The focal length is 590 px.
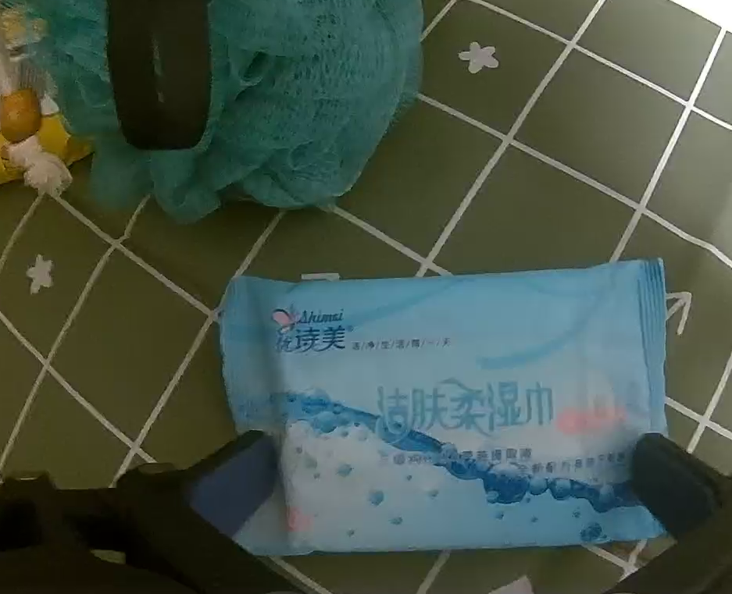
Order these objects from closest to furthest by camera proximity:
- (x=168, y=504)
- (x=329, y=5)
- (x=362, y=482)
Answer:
(x=168, y=504) < (x=329, y=5) < (x=362, y=482)

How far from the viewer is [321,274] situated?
0.171m

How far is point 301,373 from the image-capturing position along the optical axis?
147 millimetres

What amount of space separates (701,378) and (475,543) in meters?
0.079

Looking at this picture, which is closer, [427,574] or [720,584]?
[720,584]

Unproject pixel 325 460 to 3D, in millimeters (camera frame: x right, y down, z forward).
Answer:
(-11, 39, 139)

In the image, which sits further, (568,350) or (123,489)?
(568,350)

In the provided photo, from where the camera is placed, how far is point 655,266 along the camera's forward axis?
5.94 inches

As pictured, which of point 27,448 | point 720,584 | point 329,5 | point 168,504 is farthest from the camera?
point 27,448

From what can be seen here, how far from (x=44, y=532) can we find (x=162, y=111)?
0.071 m

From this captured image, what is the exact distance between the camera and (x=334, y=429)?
0.141 metres

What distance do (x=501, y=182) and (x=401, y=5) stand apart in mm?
65

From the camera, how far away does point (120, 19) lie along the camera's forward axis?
3.56 inches

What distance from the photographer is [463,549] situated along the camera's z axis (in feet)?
0.435

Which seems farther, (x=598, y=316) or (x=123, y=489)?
(x=598, y=316)

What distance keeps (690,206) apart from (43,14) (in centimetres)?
18.3

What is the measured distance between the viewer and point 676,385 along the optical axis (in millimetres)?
146

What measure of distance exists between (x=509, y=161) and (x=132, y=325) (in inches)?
5.05

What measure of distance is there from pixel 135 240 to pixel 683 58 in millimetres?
199

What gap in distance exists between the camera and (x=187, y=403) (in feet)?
0.547

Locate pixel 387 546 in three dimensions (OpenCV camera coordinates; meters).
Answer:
(0.004, 0.061, 0.134)

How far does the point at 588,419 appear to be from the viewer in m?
0.134

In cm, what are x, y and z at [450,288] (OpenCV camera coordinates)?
(2.2, -0.2, 15.1)
